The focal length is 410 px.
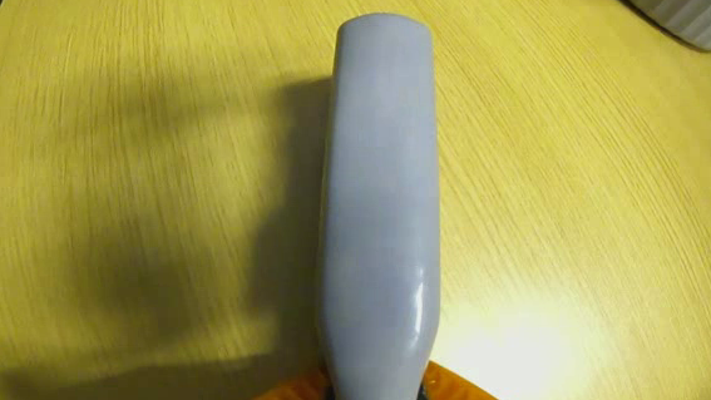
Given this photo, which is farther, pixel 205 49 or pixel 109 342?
pixel 205 49

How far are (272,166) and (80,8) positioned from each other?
17.7 centimetres

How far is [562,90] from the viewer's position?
0.180 m

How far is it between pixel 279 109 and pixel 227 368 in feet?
0.385

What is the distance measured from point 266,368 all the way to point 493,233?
10.4cm

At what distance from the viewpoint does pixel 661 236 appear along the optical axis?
161 mm

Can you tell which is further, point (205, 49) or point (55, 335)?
point (205, 49)

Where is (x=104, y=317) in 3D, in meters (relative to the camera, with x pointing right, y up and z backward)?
(-0.096, -0.052, -0.126)

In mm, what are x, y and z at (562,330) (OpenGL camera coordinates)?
(84, -62, -141)

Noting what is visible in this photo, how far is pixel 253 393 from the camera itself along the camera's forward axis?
0.125 metres

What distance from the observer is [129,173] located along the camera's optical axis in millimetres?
146

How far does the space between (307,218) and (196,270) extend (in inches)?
1.87

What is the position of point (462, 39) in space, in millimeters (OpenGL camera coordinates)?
(55, 94, -187)

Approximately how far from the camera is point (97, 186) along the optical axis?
0.142 meters

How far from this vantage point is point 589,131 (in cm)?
17.4

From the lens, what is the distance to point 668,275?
0.504 feet

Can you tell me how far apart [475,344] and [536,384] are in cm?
3.4

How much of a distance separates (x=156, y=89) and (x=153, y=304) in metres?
0.105

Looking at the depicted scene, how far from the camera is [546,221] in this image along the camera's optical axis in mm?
157

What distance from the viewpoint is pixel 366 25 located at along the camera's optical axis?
0.127 metres
